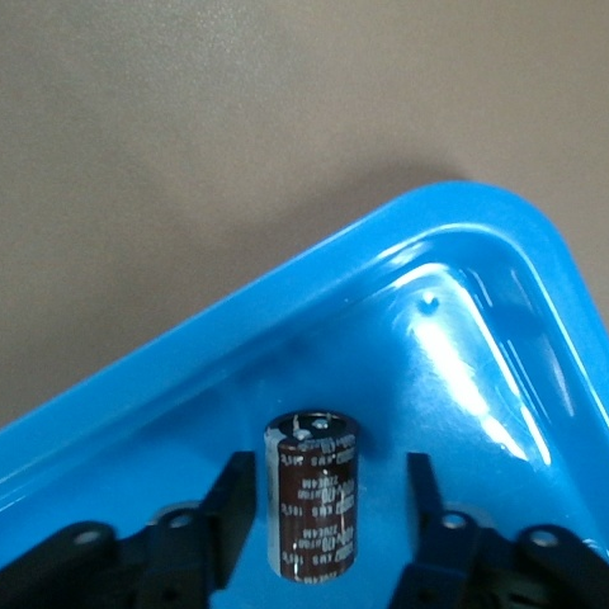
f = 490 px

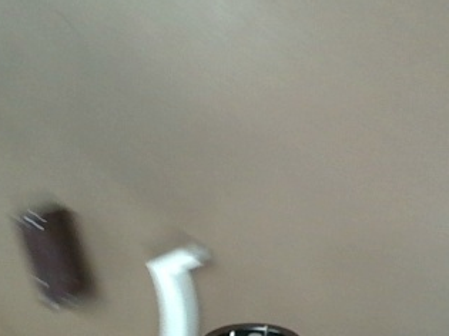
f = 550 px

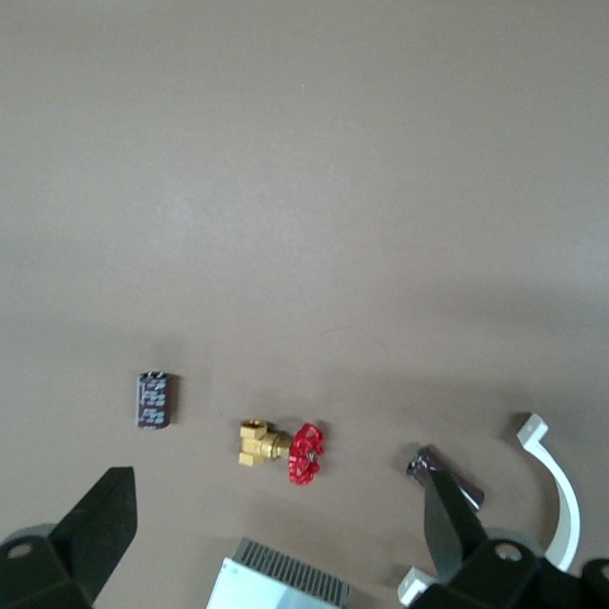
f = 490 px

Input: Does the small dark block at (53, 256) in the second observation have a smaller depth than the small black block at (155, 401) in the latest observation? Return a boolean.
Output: true
